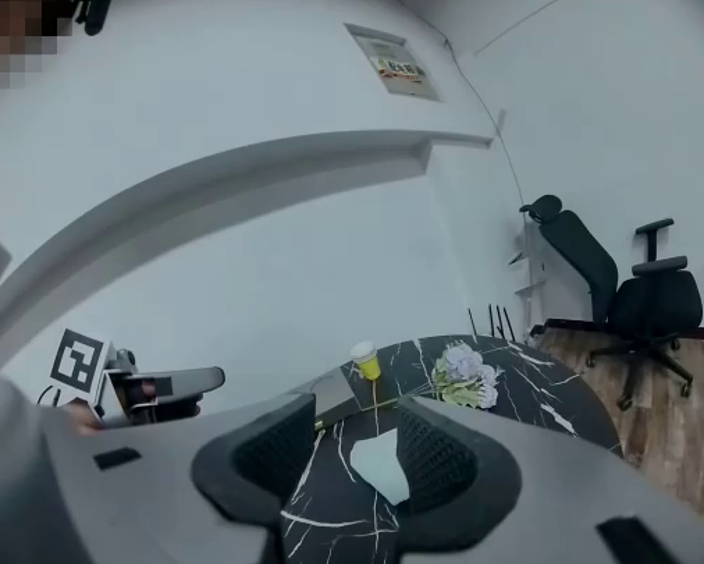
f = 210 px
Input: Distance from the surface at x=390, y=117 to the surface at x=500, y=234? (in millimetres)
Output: 905 mm.
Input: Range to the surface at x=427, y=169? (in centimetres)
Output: 96.7 cm.
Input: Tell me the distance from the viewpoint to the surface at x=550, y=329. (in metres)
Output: 1.238 m.
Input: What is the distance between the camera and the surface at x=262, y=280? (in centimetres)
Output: 64.8 cm.
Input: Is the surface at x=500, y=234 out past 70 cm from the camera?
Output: Yes.
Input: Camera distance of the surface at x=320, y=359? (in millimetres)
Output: 706 mm.
